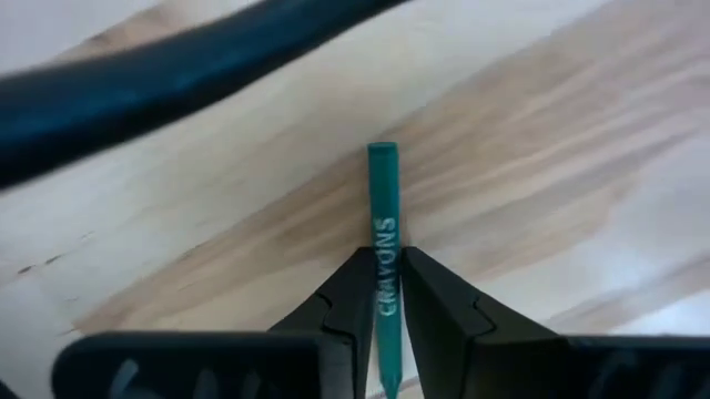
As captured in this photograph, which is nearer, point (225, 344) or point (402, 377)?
point (225, 344)

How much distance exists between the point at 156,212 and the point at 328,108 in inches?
2.01

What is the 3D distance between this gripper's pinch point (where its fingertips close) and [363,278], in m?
0.028

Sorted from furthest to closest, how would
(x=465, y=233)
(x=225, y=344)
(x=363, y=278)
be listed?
1. (x=465, y=233)
2. (x=363, y=278)
3. (x=225, y=344)

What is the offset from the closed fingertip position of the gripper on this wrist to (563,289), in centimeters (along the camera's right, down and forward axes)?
(5.7, 0.9, 0.6)

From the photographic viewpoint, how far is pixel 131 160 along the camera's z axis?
3.38 inches

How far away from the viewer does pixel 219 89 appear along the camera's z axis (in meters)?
0.084

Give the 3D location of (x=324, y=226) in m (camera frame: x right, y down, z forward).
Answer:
(-0.009, 0.006, 0.098)

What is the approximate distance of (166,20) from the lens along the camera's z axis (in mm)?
77

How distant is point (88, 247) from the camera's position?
0.301 ft

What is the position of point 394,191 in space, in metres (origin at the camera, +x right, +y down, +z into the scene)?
(0.010, -0.003, 0.093)

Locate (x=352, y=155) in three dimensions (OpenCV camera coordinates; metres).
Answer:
(-0.001, -0.012, 0.092)

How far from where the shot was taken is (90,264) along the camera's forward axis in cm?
9.3

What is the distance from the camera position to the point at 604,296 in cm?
11.9

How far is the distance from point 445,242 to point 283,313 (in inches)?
2.04

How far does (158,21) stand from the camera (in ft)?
0.253

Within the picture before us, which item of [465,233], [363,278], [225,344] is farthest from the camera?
[465,233]

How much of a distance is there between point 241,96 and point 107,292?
6.5cm

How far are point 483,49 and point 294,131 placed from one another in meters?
0.051

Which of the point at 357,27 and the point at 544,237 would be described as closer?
the point at 357,27

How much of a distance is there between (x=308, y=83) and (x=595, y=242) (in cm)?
9.8

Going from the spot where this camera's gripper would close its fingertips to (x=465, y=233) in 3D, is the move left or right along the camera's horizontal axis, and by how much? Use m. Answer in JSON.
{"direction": "right", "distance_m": 0.021}

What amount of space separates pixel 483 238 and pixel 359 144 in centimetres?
4.6

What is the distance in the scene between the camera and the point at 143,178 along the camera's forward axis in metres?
0.088

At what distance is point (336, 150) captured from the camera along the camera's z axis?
0.300ft

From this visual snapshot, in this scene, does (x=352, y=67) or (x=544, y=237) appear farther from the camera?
(x=544, y=237)

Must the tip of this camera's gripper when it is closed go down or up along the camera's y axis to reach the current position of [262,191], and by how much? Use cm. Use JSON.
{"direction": "up", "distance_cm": 2.2}
